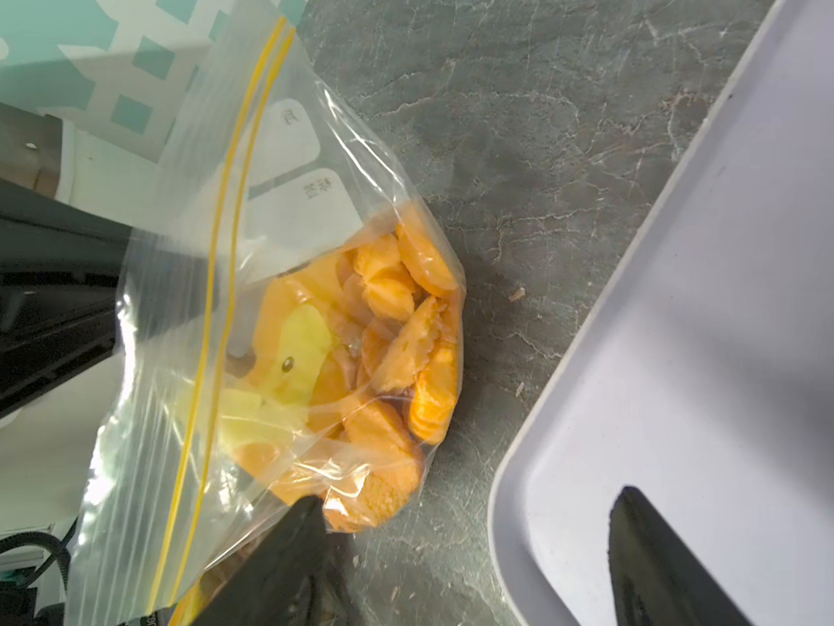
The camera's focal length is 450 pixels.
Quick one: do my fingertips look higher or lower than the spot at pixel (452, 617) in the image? higher
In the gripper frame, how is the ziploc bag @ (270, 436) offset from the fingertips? 6.4 centimeters to the left, 2.3 centimeters down, 4.8 centimeters forward
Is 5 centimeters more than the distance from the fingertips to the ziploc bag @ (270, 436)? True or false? false
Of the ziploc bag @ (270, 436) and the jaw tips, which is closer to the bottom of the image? the jaw tips
